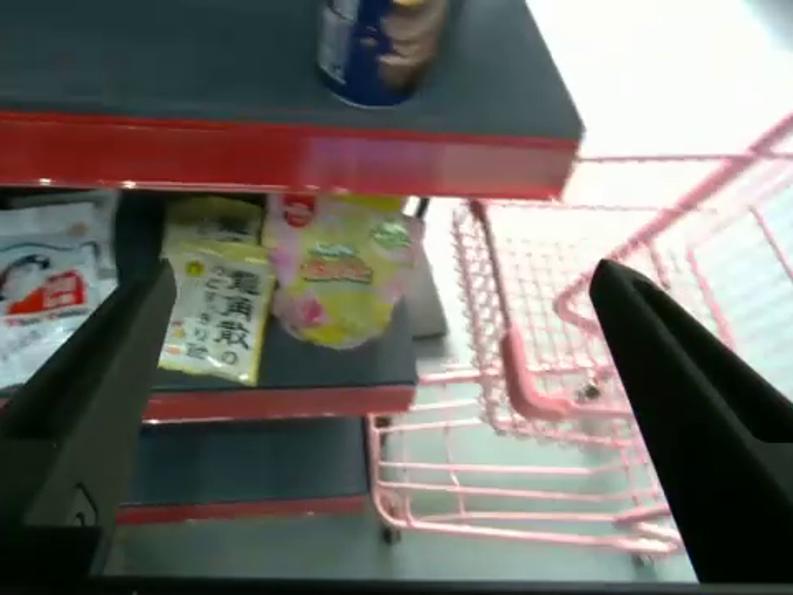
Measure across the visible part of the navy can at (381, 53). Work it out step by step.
True size: about 6.5 cm
Edges: (318, 53), (435, 53)
Size in pixels = 435 - 318 = 117 px
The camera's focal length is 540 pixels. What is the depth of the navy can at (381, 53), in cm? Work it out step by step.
Distance from the camera = focal length * true size / size in pixels = 540 * 6.5 / 117 = 30.0 cm
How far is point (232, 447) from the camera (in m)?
1.01
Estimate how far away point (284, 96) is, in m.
0.31
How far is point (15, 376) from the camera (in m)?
0.62
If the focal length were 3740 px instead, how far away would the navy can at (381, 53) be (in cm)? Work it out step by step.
Distance from the camera = focal length * true size / size in pixels = 3740 * 6.5 / 117 = 207.8 cm
